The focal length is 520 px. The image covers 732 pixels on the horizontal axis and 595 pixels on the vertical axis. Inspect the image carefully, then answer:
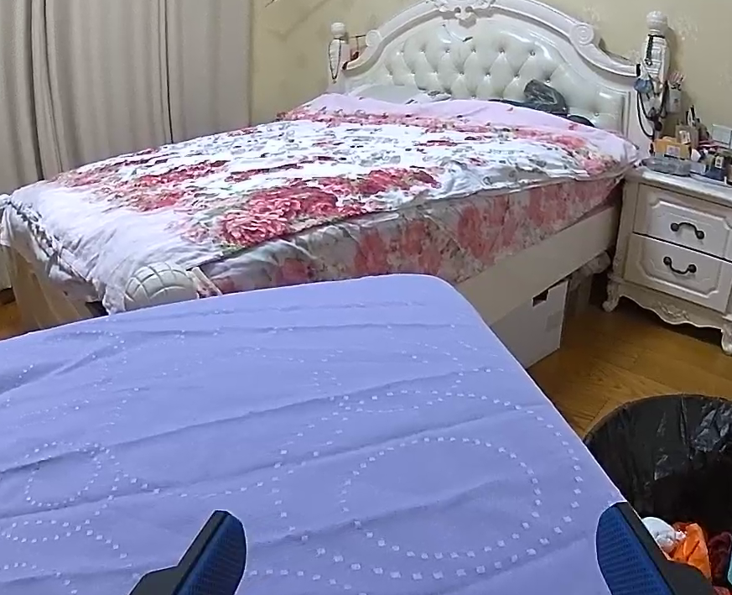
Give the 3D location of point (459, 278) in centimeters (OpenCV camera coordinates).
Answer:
(19.5, -4.2, 106.7)

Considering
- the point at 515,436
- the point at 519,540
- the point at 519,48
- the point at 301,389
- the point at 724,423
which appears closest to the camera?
the point at 519,540

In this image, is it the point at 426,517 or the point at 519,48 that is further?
the point at 519,48

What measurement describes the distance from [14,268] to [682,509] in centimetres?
225.3

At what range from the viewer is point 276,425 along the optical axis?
30.8 cm

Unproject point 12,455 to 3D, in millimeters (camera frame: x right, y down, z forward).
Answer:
(-254, 97, 289)

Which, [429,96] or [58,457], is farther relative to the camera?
[429,96]

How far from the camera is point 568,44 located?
1929 mm

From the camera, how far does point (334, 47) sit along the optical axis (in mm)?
2860

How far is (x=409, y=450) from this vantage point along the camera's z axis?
10.99 inches

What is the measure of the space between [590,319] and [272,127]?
1.59 metres

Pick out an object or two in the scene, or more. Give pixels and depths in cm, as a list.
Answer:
- lilac cloth (179, 440): 30.0 cm
- floral cover (329, 188): 87.8 cm

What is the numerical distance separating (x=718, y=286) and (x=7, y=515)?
6.184 ft

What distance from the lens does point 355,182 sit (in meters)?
0.91

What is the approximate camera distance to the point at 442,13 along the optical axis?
2.31 m

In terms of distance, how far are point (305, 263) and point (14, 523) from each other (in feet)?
1.86

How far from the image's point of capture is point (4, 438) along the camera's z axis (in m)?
0.30

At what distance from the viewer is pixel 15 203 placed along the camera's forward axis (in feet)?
4.73
